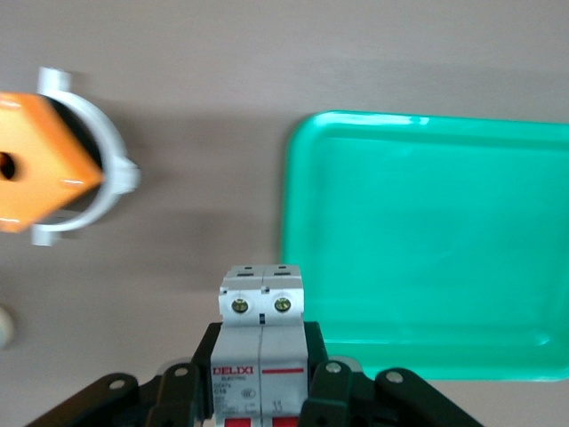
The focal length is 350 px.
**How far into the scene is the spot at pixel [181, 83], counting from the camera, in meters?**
I'd estimate 0.289 meters.

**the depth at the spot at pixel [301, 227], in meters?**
0.323 meters, roughly.

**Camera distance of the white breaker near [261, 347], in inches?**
Approximately 5.2 inches.

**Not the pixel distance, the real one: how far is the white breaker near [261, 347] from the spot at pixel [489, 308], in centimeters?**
My estimate is 33.0 centimeters.

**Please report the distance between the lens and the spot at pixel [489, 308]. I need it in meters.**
Its depth is about 0.367 meters.

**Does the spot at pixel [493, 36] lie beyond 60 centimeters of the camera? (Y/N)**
N.

